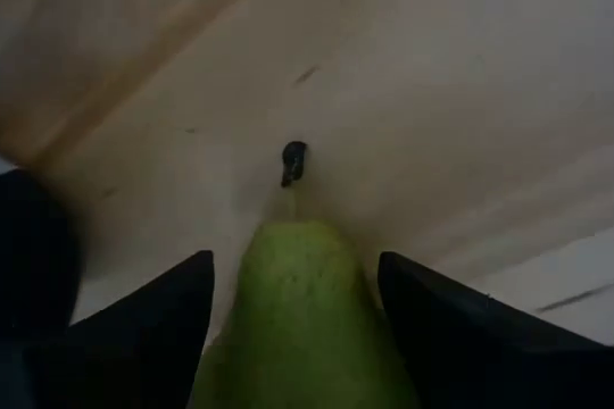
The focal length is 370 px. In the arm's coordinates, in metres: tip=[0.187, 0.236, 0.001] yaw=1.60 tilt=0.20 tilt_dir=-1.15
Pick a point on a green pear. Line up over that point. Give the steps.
Green pear: pixel (301, 353)
Going straight down, the gripper lands at: (303, 272)
Error right in the image ~ 0.003 m
Error up in the image ~ -0.004 m
Image right, in the arm's axes = (cos(yaw), sin(yaw)) = (cos(1.60), sin(1.60)) = (-0.029, 1.000)
Image up, in the arm's axes = (-sin(yaw), cos(yaw)) = (-1.000, -0.029)
Move = error right * image right + error up * image up = 0.003 * (-0.029, 1.000) + (-0.004) * (-1.000, -0.029) = (0.004, 0.003) m
Target = tip + move = (0.187, 0.236) + (0.004, 0.003) = (0.191, 0.239) m
Length of the move = sqrt(0.004**2 + 0.003**2) = 0.005 m
Lined up before moving (within 0.02 m)? 0.005 < 0.02, so yes
